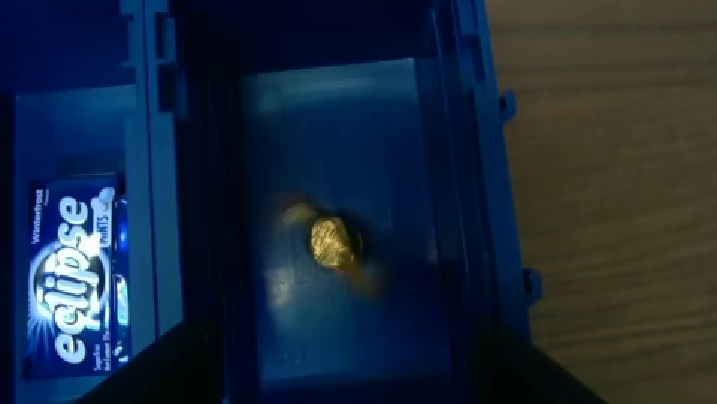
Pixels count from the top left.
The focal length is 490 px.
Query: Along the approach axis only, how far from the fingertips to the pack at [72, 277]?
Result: 6.6 cm
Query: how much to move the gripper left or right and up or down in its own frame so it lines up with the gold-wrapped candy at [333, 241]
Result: left by 0.9 cm / down by 4.2 cm
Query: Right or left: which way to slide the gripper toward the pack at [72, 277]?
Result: left
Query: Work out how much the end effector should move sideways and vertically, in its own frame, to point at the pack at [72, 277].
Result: left by 10.7 cm / down by 5.0 cm
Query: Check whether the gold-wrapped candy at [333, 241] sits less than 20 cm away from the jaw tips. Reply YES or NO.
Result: YES
